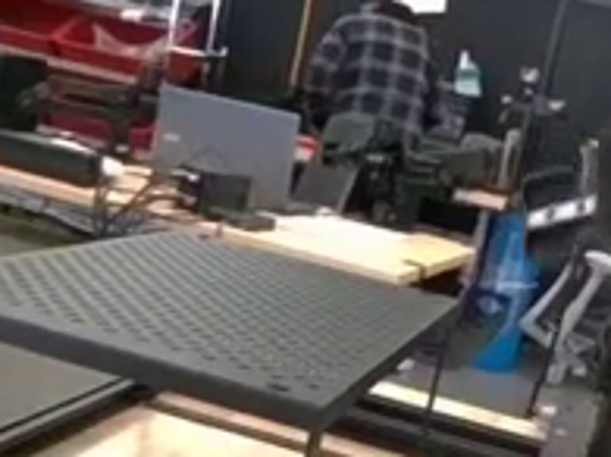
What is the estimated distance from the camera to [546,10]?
4.297m

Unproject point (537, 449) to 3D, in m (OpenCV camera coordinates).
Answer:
(0.187, 0.177, 0.788)

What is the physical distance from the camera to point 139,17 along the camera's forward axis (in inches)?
156.65

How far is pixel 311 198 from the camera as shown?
8.575ft

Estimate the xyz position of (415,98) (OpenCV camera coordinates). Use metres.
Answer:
(0.353, -0.400, 3.240)

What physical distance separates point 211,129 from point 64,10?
6.531ft

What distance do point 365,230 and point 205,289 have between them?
1836 mm

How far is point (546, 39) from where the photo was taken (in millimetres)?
4282

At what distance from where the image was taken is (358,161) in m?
2.793

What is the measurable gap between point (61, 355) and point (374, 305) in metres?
0.236

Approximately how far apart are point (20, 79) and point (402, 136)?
1.016 metres

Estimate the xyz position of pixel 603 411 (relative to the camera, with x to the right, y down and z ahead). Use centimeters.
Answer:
(22.3, 13.6, 73.2)

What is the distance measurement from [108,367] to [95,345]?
0.035ft

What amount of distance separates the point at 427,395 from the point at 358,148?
1973 millimetres

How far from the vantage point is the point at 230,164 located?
2.285 m

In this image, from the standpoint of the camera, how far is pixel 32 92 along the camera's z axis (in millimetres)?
2536

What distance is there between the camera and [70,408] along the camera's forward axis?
69.9cm

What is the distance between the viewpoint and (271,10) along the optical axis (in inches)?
172.81
